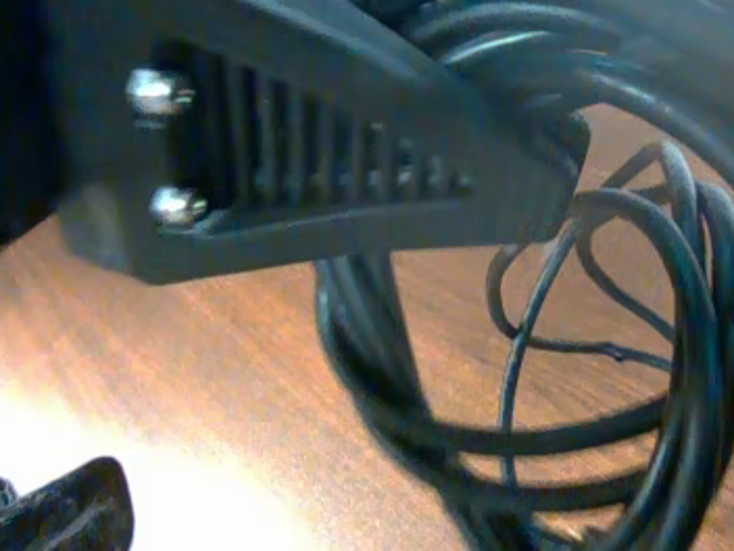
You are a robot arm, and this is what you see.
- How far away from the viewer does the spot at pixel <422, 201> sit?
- ~10.6 cm
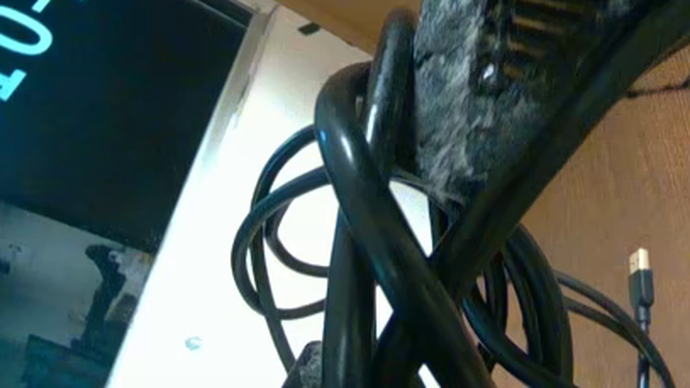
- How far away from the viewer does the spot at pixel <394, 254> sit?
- ~7.8 cm
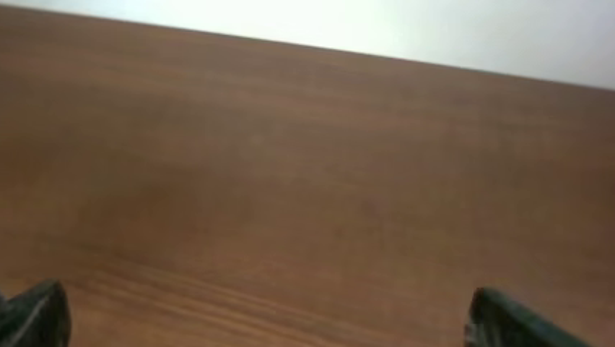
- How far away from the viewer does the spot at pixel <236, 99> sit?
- ~60.4 cm
